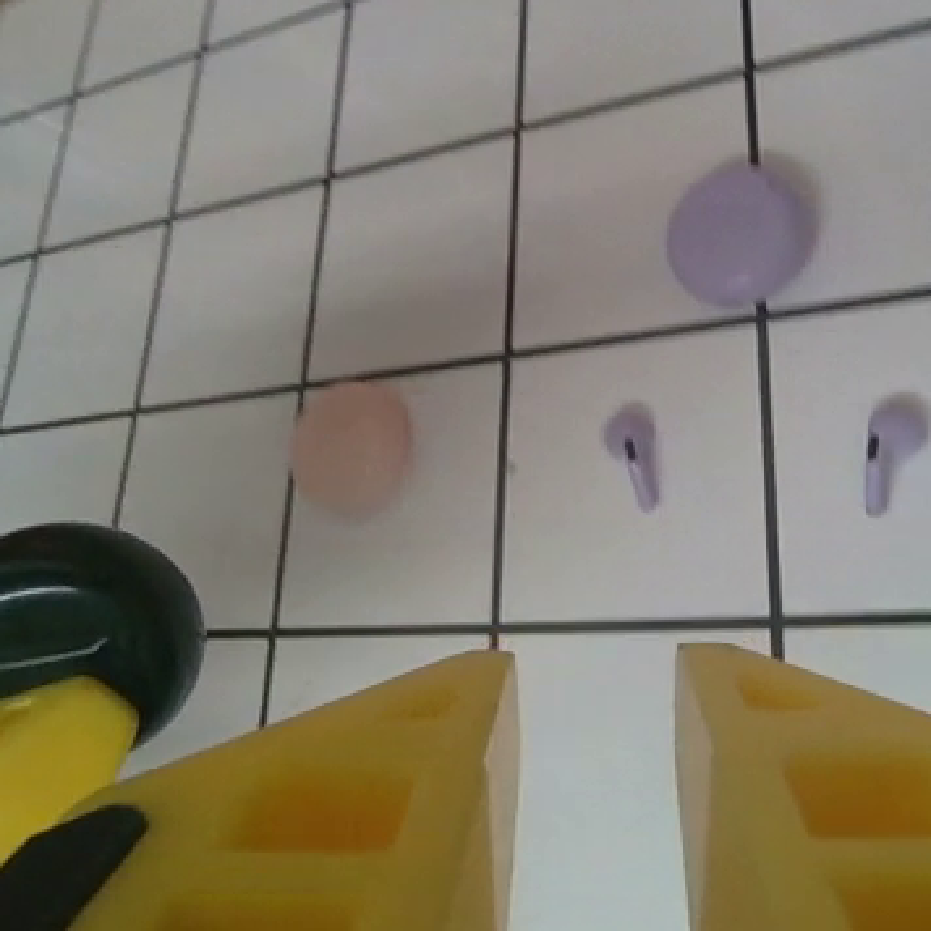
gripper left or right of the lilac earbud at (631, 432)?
left

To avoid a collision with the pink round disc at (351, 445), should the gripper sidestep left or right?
right

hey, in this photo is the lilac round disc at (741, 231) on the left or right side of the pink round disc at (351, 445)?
right

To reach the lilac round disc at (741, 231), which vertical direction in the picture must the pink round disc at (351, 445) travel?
up

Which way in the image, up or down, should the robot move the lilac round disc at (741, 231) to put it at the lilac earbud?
down

